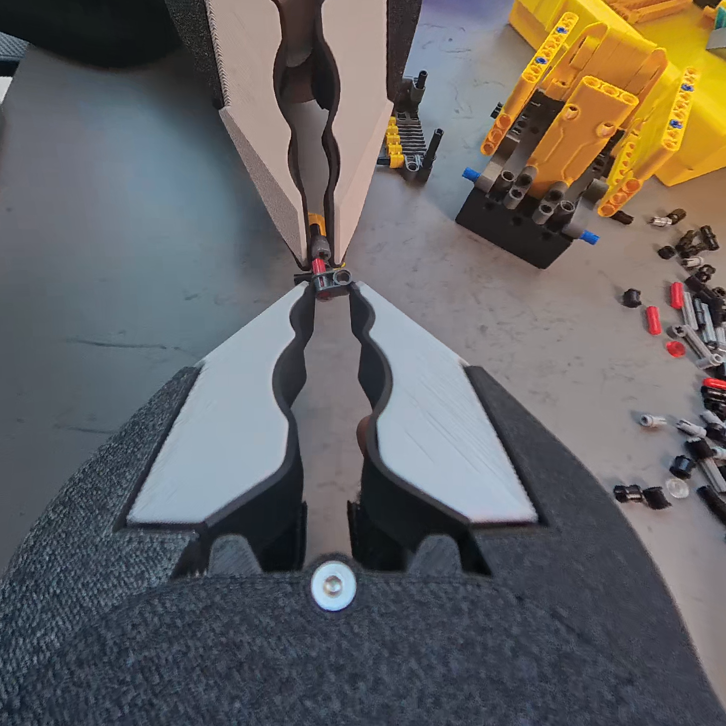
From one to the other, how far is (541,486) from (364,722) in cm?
4.4

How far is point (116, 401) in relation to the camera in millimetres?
162

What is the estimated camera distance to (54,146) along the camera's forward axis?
19.6cm

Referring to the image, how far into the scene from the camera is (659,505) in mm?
183

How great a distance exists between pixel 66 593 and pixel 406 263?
18.8 cm

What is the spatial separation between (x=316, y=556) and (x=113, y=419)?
0.097 metres

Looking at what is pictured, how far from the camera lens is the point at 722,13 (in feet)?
1.047

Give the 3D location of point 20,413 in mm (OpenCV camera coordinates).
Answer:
(-136, 19, 153)

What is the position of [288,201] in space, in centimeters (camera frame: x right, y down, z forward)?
(-2.8, -6.0, 14.2)

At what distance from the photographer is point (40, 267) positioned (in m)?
0.174

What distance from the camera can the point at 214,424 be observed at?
7.9 centimetres

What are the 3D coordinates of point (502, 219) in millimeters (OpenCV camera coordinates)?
(72, -76, 209)

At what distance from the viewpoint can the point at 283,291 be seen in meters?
0.192

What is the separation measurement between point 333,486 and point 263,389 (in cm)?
9.1

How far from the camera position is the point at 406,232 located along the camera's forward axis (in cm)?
21.8

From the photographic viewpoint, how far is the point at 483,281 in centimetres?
21.5

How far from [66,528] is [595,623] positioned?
7.6 cm

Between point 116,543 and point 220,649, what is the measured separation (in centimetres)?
2.4
